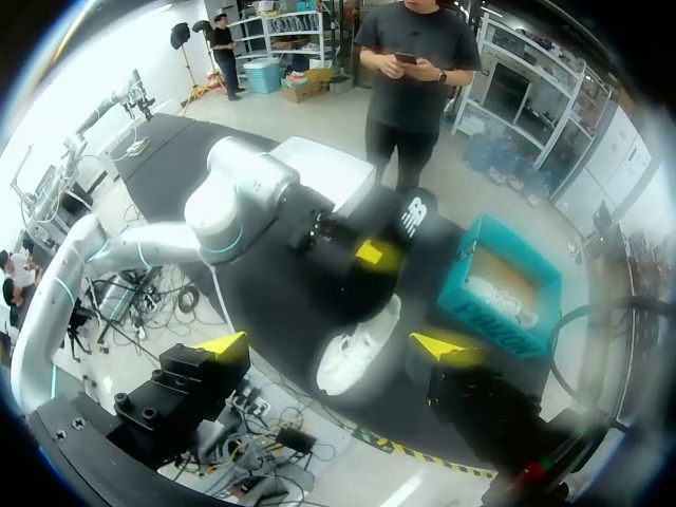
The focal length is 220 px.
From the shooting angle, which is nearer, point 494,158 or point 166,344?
point 166,344

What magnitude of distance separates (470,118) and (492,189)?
3.332ft

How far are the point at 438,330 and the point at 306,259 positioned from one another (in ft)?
1.450

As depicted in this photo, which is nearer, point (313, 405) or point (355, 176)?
point (355, 176)

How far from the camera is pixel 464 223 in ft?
5.416

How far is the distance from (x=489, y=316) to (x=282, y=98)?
3.678 m

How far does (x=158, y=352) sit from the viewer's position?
119.7 centimetres

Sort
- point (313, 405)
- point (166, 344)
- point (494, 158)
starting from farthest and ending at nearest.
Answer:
point (494, 158) → point (166, 344) → point (313, 405)

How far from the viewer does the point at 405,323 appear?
570mm

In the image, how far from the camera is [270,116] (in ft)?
8.246

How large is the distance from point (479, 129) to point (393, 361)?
2917 millimetres

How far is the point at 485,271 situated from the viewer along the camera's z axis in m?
0.618

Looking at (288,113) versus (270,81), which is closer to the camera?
(288,113)

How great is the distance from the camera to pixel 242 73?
3242 mm

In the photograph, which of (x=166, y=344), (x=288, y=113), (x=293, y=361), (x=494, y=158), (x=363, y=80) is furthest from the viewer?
(x=363, y=80)

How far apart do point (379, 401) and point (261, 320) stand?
39.1cm

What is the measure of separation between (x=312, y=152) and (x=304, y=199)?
485 millimetres

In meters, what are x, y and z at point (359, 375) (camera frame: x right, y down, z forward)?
(0.069, 0.290, 0.483)

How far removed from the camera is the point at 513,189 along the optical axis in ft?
6.018

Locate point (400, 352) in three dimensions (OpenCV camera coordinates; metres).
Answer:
(0.186, 0.257, 0.536)

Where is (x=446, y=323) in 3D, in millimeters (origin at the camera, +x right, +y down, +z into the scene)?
(333, 196, 562)

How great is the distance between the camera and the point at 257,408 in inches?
37.78

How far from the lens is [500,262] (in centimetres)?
62.9
